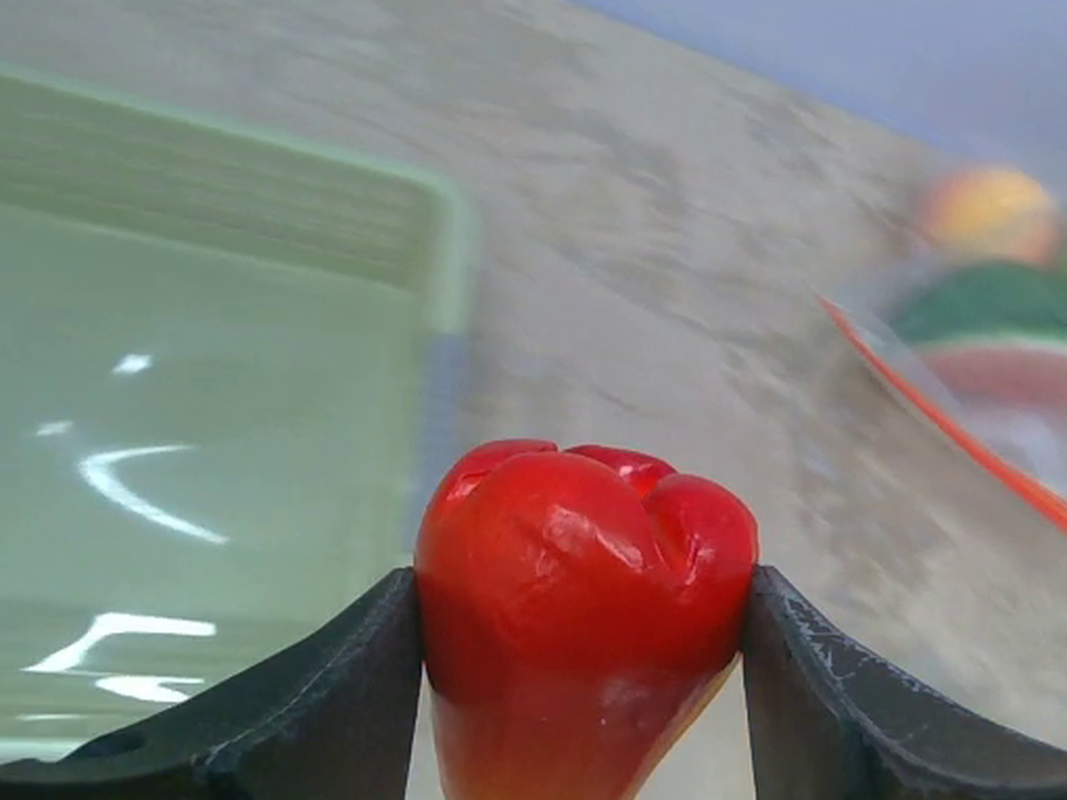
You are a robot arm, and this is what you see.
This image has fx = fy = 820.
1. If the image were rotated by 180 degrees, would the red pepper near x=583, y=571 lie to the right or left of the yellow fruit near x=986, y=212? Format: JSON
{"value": "right"}
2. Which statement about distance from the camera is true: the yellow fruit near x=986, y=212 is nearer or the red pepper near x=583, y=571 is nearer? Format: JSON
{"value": "the red pepper is nearer"}
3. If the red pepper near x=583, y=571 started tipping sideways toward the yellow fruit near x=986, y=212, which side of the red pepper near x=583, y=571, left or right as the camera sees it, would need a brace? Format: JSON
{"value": "right"}
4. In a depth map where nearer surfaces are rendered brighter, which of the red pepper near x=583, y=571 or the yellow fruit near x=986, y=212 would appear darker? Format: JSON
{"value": "the yellow fruit"}
